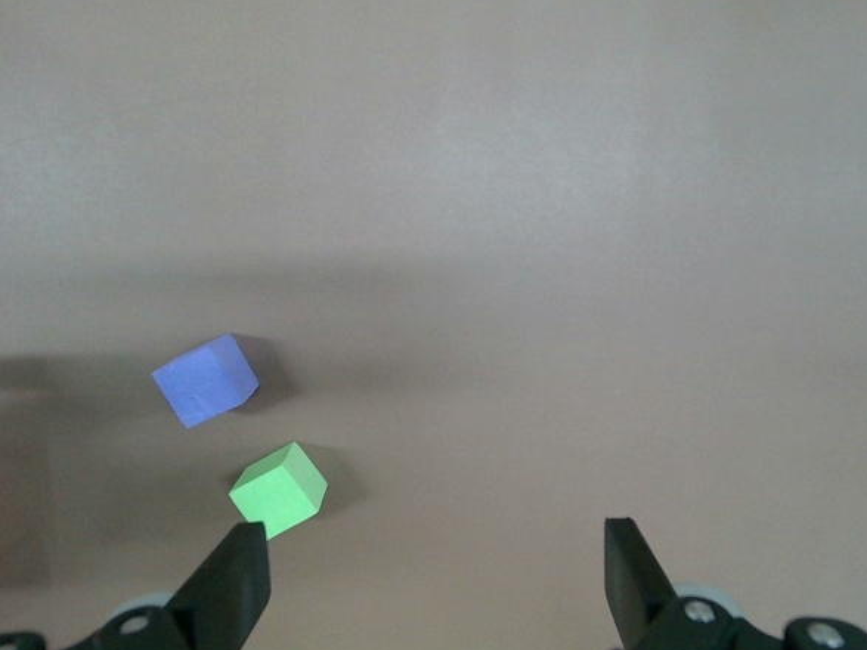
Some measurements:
In this image, is the green cube at pixel column 278, row 489 less than 8 inches from the tips of the fingers? Return a boolean. False
How far is the purple block at pixel column 206, row 378 displaced sideways from the gripper fingers? I need it in inches. left 9.0
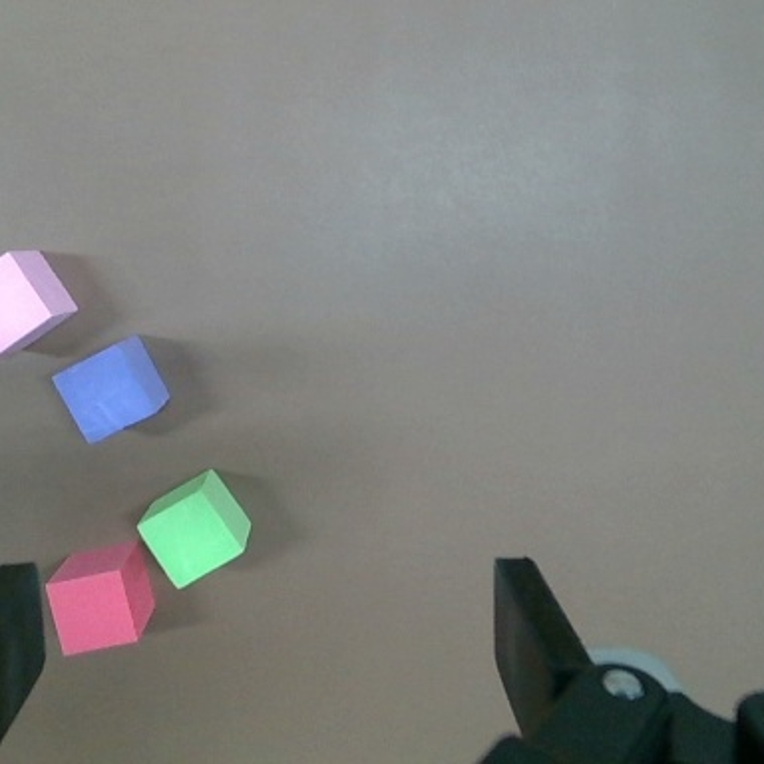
In this image, is the purple cube at pixel column 110, row 388 less than 41 inches from the tips of the fingers? Return a boolean. True
How far is the green cube at pixel column 195, row 528 displaced sideways from the gripper fingers? I need it in inches. left 3.2
